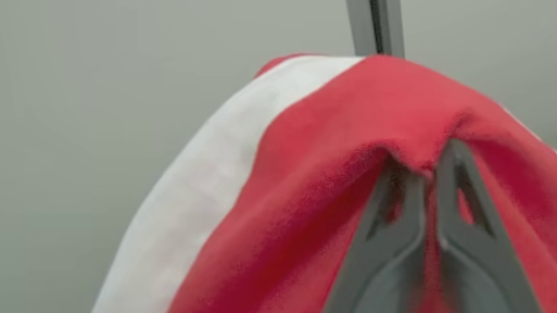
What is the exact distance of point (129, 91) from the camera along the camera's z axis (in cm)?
61.5

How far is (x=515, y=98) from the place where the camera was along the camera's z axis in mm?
769

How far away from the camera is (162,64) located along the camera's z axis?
60.8cm

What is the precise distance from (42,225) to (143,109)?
173 mm

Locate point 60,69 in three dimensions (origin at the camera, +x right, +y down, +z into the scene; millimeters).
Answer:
(-203, -86, 584)

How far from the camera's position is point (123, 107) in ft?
2.042

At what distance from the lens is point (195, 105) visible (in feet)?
2.110

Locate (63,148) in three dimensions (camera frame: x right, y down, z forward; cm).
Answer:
(-21.4, -1.1, 63.3)

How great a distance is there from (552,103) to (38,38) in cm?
70.7

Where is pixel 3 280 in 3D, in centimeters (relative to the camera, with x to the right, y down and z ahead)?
(-29.6, 13.7, 70.7)

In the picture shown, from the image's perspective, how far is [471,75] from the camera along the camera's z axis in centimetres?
70.8

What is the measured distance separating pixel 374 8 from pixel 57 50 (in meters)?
0.334

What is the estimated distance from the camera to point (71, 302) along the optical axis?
0.753 m

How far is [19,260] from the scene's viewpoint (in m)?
0.697

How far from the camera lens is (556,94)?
2.625 feet
